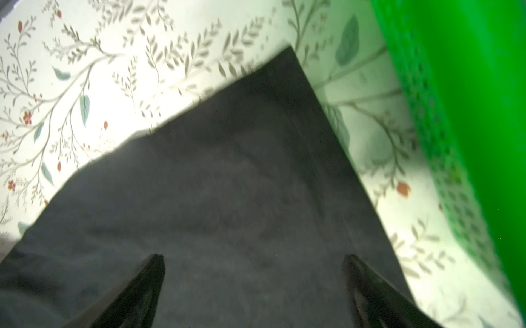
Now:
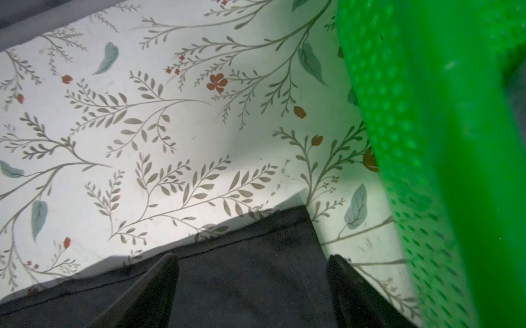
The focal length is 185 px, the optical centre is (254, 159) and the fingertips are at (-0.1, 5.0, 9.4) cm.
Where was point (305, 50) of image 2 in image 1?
out of view
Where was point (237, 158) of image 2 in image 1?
[227, 19]
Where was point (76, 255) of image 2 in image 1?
[112, 134]
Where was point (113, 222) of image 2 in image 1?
[135, 102]
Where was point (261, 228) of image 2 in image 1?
[252, 83]
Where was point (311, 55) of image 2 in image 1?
out of view
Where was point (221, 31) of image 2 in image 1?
out of view
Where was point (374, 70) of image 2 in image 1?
out of view
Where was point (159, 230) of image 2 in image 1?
[169, 102]
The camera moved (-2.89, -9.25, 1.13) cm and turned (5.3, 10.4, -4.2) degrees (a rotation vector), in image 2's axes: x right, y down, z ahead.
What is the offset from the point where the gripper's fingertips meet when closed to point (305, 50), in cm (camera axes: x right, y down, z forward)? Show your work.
In image 1: out of view, so can't triangulate
Depth ≈ 13.7 cm
Right of the camera ≈ 3.8 cm
Down from the camera ≈ -7.6 cm
Offset = (right, down, depth) - fingertips = (3.8, -7.6, 13.7) - (-0.1, 5.0, 9.4) = (3.9, -12.6, 4.3) cm
Between the fingers? no
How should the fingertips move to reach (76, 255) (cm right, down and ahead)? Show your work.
In image 1: (112, 134)
Lens distortion: small
Without the rotation = (112, 134) rotated by (-5.3, -10.4, 4.2) degrees = (54, 135)
Disparity in y = 135 - 255 = -120 px
Pixels from centre = 135 - 159 = -24 px
Depth = (focal length * move down - pixels from centre * move ahead) / disparity = (185 * (-9.25) - (-24) * 1.13) / (-120) = (-1711.25 - (-27.12)) / (-120) = -1684.13 / (-120) = 14.0 cm
Right of the camera ≈ -13.5 cm
Down from the camera ≈ 6.8 cm
Offset = (right, down, depth) - fingertips = (-13.5, 6.8, 14.0) - (-0.1, 5.0, 9.4) = (-13.4, 1.8, 4.6) cm
Between the fingers? no
